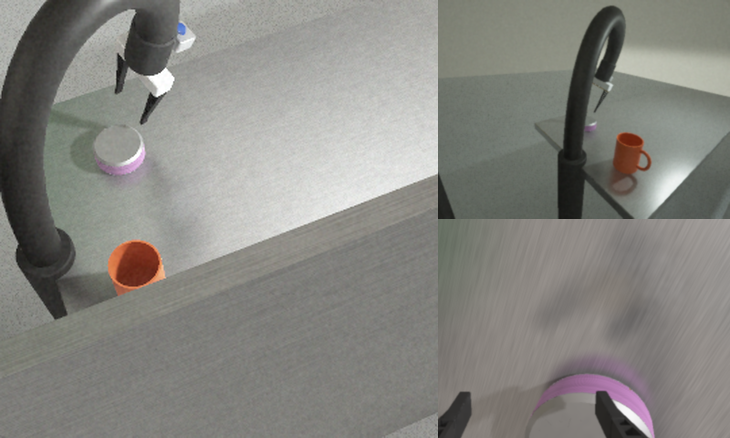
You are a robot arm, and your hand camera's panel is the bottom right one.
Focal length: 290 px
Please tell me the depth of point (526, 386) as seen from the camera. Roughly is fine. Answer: 215 mm
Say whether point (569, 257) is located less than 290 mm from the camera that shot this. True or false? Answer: True
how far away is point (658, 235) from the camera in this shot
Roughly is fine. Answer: 175 mm
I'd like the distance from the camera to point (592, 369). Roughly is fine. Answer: 204 mm
